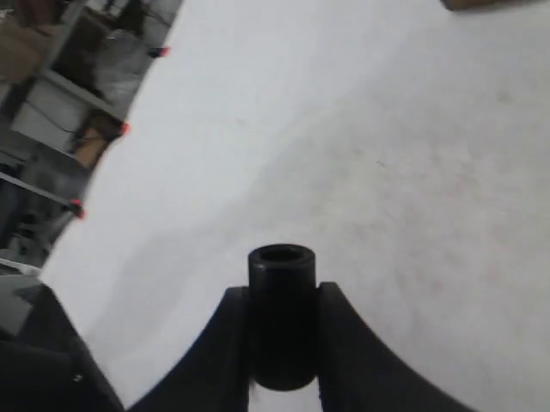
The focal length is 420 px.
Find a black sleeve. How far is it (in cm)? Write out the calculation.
Pixel: (282, 267)
Endpoints: (283, 244), (283, 390)
Size in the image = 390 − 244 = 146 px
Real size ≈ 3.7 cm
Distance from the camera = focal length × real size / size in the image = 420 × 3.7 / 146 = 10.6 cm
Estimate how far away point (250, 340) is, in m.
0.110
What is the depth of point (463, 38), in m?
0.281
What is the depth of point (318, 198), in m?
0.310
